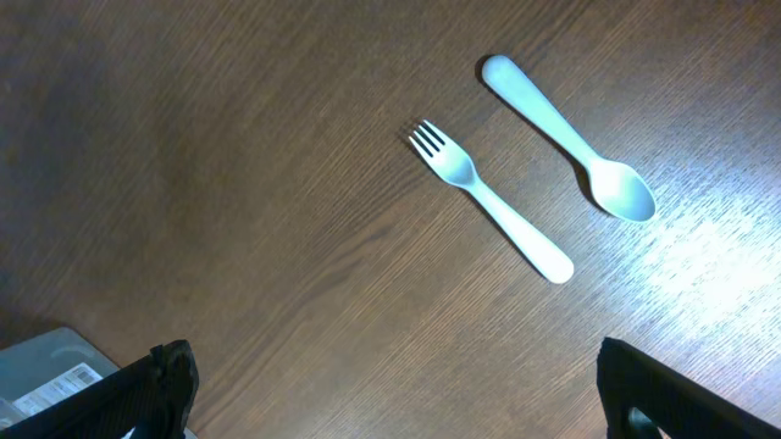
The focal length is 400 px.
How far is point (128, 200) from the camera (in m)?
0.322
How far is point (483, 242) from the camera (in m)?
0.304
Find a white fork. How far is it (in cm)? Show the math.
Pixel: (448, 160)
Edge pixels: (416, 128), (567, 279)
Apparent size = √((567 − 416)² + (279 − 128)²) = 214 px
Physical size ≈ 16.0 cm
Distance = focal length × physical size / apparent size = 400 × 16.0 / 214 = 29.9 cm
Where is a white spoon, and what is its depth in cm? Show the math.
Pixel: (622, 194)
Edge pixels: (488, 59), (648, 218)
Apparent size = √((648 − 488)² + (218 − 59)²) = 226 px
Physical size ≈ 16.1 cm
Distance = focal length × physical size / apparent size = 400 × 16.1 / 226 = 28.5 cm
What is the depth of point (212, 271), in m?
0.326
